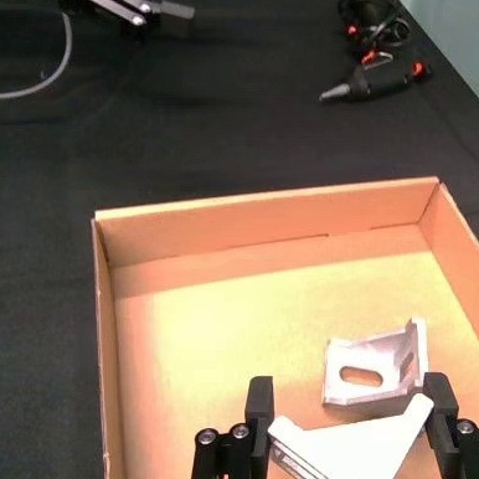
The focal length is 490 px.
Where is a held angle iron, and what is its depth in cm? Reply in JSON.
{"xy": [344, 453], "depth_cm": 13.6}
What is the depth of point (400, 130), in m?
0.40
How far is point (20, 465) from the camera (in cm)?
20.4
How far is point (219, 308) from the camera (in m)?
0.27
